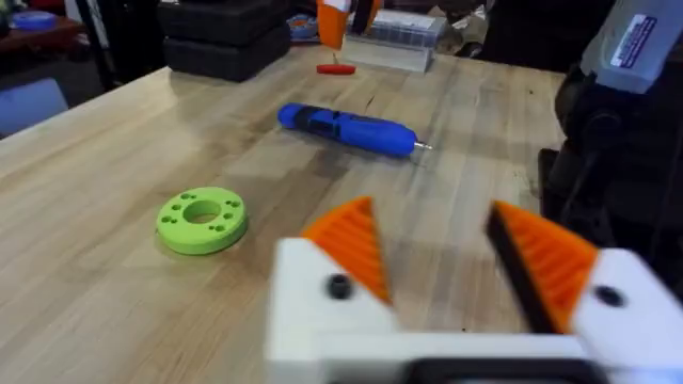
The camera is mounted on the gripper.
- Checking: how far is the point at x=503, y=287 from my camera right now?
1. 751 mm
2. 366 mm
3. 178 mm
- 2
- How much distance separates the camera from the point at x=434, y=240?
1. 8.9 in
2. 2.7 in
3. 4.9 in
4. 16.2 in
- 4
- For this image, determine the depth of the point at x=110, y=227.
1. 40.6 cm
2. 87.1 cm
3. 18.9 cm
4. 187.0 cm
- 1
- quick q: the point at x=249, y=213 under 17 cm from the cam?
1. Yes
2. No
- 2
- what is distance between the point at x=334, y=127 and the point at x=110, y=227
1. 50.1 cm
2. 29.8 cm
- 2
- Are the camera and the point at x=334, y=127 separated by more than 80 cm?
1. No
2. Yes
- 1
